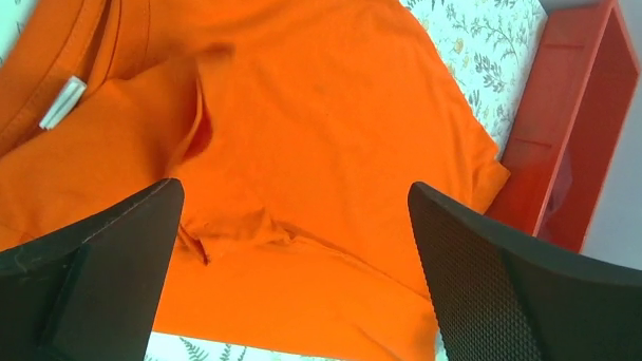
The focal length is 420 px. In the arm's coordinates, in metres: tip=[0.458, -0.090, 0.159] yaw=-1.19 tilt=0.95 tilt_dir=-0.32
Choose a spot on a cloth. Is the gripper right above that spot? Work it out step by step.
Cloth: at (253, 65)
Spot straight below the gripper: (146, 135)
Error right in the picture ≈ 0.080 m
Error up in the picture ≈ 0.039 m
Picture right, in the arm's axes = (cos(yaw), sin(yaw)) = (cos(-1.19), sin(-1.19)) = (0.372, -0.928)
Picture up, in the arm's axes = (-sin(yaw), cos(yaw)) = (0.928, 0.372)
Move = error right * picture right + error up * picture up = 0.080 * (0.372, -0.928) + 0.039 * (0.928, 0.372) = (0.066, -0.060) m
Goal = tip + move = (0.458, -0.090) + (0.066, -0.060) = (0.524, -0.150) m
Distance to move = sqrt(0.066^2 + (-0.060)^2) = 0.089 m
Lined up (within 0.02 m)? 0.089 >= 0.02, so no
